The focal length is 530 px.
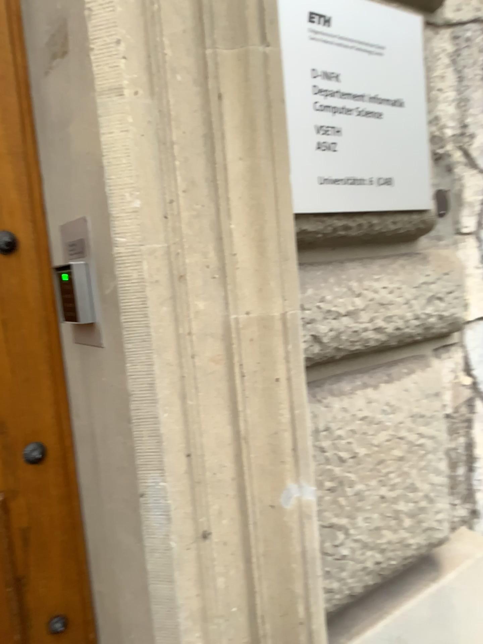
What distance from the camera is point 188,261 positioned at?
31.4 inches

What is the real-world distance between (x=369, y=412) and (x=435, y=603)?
514mm

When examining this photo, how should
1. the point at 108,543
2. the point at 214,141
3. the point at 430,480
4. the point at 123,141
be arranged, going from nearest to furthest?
1. the point at 123,141
2. the point at 214,141
3. the point at 108,543
4. the point at 430,480

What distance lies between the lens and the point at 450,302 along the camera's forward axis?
1236 millimetres

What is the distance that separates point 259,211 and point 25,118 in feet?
1.66

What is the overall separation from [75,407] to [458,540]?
3.13 ft

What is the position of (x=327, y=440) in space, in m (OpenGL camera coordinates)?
(0.17, -0.24, -1.03)

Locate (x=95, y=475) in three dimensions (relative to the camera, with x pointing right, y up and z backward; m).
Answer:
(-0.26, -0.29, -0.95)

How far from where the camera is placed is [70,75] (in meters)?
0.83

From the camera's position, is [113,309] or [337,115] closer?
[113,309]

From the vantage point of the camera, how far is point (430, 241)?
1.27 m

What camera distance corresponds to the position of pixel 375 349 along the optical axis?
46.8 inches

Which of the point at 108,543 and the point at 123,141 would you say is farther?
the point at 108,543

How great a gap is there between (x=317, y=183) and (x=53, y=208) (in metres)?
0.48

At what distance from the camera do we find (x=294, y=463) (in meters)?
0.87

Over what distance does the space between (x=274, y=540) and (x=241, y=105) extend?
696 mm

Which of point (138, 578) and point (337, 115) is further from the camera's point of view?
point (337, 115)

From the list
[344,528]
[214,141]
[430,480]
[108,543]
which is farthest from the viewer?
[430,480]

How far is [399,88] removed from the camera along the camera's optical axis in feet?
3.59

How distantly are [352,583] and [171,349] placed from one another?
0.64 m

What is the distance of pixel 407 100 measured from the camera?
1102mm

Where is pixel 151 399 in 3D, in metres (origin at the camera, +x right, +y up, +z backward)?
(-0.13, -0.13, -0.79)

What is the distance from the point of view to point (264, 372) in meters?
0.85
